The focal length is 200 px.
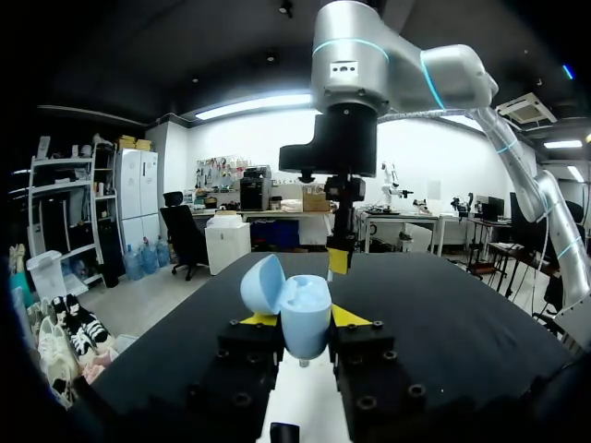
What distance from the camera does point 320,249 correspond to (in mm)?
3142

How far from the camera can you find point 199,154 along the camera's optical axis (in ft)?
10.189

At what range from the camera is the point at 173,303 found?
1496 mm

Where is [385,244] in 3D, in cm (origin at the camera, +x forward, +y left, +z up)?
(271.6, -112.3, -17.2)

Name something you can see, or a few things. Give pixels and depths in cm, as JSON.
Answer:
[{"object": "open case", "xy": [305, 318], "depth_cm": 8.0}]

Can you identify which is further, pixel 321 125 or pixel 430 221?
pixel 430 221

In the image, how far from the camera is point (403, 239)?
2.691 metres

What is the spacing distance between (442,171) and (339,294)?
3.405 metres

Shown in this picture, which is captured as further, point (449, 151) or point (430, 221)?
point (449, 151)

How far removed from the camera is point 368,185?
2.858m

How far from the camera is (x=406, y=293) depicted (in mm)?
355

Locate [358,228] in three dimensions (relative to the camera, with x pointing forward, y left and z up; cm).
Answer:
(266.2, -69.1, 5.6)

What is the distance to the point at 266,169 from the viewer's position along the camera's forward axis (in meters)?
2.687

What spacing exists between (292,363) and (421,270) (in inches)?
17.01

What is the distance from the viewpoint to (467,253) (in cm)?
272.1

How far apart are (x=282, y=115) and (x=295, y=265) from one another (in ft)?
10.321

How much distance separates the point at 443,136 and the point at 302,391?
3.913m

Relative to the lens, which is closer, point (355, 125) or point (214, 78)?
point (355, 125)
